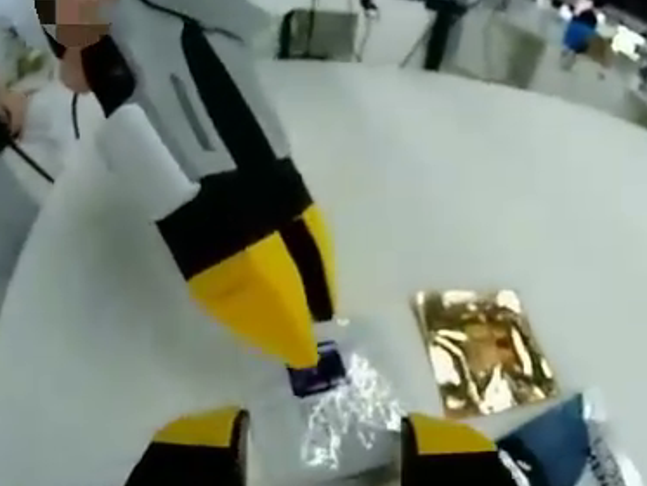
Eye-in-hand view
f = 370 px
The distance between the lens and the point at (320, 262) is 14.6 cm.
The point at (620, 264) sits 21.5 cm from the camera.
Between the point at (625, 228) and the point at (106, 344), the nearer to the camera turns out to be the point at (106, 344).
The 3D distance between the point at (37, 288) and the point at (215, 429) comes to 13.3 cm.
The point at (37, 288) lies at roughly 14.4 cm from the camera.
